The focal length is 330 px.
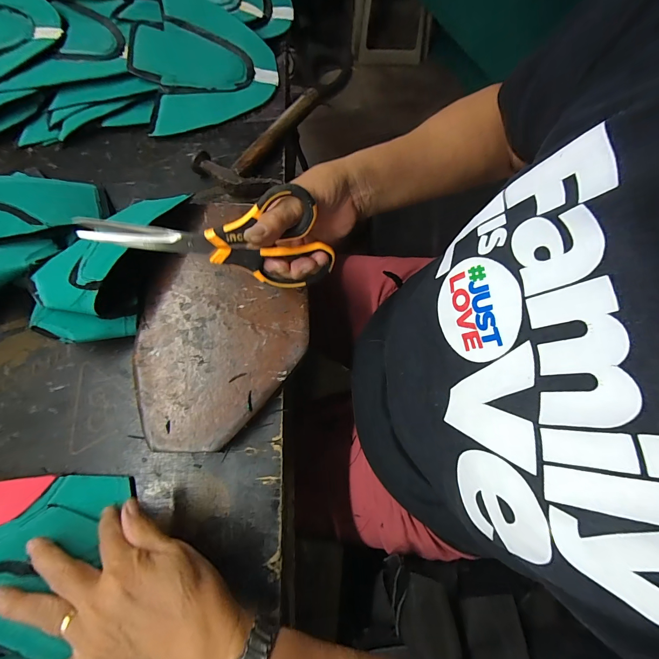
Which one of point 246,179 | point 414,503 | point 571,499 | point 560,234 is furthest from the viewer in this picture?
point 246,179

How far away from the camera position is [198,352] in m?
0.332

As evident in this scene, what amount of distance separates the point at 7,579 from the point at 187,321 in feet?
0.758

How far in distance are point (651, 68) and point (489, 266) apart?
0.111 meters

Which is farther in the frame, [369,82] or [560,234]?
[369,82]

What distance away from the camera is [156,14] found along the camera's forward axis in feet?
1.452

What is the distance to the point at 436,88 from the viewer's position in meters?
1.412

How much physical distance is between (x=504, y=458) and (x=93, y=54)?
64.2 cm

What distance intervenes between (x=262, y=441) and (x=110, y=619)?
0.154m

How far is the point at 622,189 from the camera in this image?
0.153 m

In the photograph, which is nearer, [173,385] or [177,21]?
[173,385]

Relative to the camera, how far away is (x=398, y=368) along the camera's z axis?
307 millimetres

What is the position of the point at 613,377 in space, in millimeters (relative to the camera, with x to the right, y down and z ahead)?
(133, 23, 154)

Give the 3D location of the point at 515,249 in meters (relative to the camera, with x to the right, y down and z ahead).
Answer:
(0.113, -0.049, 0.200)

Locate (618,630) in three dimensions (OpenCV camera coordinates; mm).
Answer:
(136, 142, 155)

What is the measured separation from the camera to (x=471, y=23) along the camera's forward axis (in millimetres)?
1480

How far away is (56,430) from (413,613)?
404 mm

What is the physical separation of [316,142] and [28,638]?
146.0 centimetres

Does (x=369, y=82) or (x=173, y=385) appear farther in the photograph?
(x=369, y=82)

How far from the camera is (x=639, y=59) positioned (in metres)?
0.161

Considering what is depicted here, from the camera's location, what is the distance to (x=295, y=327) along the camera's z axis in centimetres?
33.8

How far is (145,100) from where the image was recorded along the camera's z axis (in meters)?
0.434

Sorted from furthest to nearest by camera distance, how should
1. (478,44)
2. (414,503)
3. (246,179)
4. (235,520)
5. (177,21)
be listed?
1. (478,44)
2. (177,21)
3. (246,179)
4. (414,503)
5. (235,520)
